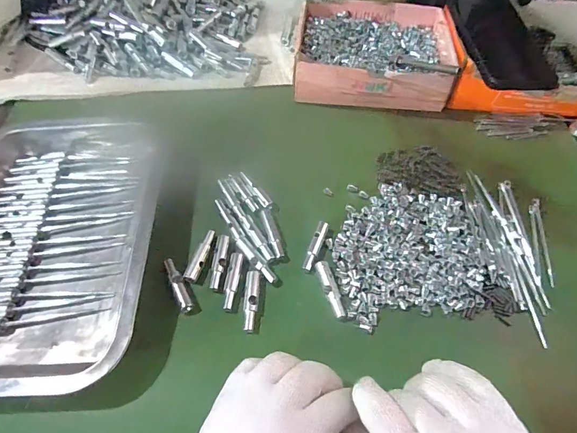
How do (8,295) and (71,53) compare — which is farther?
(71,53)

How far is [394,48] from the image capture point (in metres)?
0.477

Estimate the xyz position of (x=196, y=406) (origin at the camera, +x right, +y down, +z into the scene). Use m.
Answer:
(-0.071, 0.146, 0.292)

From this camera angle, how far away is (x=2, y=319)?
305 mm

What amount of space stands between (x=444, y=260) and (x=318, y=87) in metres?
0.230

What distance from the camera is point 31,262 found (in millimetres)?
337

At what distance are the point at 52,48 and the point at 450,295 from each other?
553 mm

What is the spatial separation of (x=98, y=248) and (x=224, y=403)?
0.188 m

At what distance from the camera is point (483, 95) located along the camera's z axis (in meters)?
0.426

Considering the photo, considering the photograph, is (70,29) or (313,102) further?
(70,29)

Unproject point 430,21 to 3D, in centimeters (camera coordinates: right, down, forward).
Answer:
(18.0, -24.8, 48.1)

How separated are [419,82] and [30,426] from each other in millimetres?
463

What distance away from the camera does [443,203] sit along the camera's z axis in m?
0.373

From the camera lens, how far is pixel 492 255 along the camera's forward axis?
34.0cm

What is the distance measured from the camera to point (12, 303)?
1.037ft

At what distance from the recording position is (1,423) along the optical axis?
0.916 feet

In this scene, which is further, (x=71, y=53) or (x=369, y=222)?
(x=71, y=53)

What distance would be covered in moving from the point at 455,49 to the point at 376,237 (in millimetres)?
234

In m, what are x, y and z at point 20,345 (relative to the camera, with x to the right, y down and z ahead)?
(-0.213, 0.102, 0.302)

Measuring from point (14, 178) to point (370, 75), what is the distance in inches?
14.96

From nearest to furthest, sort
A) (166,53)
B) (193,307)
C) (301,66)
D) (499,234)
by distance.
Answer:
(193,307), (499,234), (301,66), (166,53)

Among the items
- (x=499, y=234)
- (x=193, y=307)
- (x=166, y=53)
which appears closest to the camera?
(x=193, y=307)

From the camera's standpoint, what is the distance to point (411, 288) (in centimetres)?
32.8
